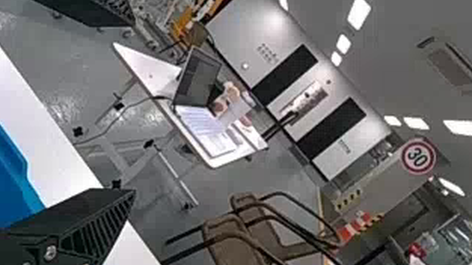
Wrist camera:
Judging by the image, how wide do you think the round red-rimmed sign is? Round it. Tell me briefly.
0.4 metres wide.
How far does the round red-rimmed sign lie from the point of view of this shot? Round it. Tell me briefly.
Maybe 4.5 metres.
